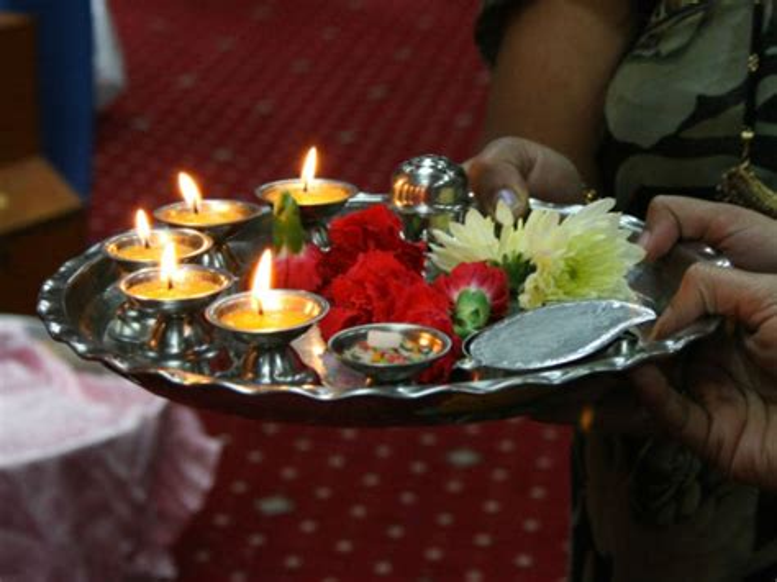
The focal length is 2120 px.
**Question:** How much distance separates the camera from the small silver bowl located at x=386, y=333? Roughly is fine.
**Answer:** 37 inches

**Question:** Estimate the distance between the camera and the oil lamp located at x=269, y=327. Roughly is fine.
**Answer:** 36 inches

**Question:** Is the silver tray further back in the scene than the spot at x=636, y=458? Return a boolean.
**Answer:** False

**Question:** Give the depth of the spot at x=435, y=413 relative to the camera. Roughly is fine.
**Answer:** 35 inches

